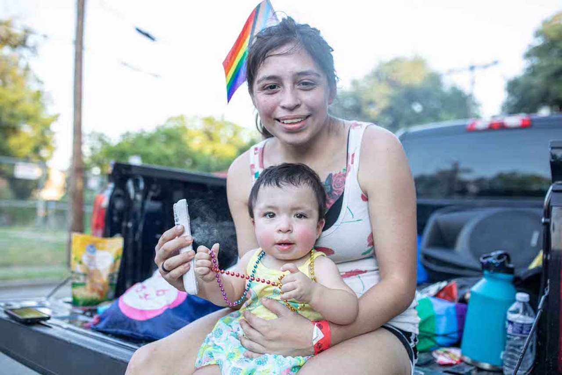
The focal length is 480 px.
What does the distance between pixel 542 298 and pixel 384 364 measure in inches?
25.2

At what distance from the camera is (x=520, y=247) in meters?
3.21

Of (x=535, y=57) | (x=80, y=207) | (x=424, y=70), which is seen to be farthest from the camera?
(x=424, y=70)

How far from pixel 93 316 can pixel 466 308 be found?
192 centimetres

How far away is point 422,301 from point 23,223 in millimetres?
16326

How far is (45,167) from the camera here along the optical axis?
1469cm

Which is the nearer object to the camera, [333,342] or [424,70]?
[333,342]

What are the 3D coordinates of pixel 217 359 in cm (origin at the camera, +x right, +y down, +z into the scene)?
(-21, 57, 161)

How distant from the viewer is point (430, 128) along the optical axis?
4438mm

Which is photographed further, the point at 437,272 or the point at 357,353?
the point at 437,272

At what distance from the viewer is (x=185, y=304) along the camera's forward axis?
225 cm

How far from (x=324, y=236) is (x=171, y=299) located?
90cm

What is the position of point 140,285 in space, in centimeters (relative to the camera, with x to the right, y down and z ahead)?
(-70, 48, 240)

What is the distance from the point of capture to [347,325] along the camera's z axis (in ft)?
5.04

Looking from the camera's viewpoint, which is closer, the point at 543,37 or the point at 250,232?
the point at 250,232

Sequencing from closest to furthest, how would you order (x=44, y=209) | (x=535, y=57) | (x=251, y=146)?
(x=251, y=146), (x=44, y=209), (x=535, y=57)

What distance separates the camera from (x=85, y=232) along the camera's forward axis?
526 inches

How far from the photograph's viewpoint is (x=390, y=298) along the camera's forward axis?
5.33 feet

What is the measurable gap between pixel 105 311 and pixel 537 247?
2.62m

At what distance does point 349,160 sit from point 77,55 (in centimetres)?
1123

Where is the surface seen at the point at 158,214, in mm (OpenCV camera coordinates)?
(-688, 154, 2723)

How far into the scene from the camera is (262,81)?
179 cm

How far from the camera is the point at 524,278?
2.53 metres
